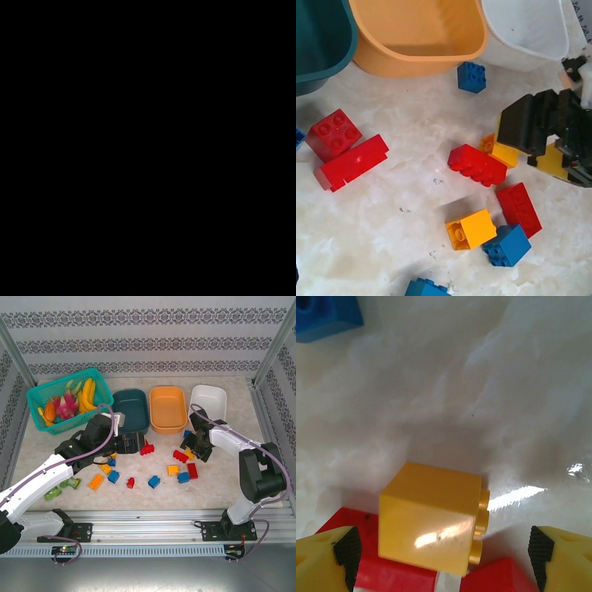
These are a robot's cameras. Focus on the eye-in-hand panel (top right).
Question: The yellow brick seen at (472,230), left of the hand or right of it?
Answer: right

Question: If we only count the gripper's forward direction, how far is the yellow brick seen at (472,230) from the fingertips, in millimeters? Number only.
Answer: 186

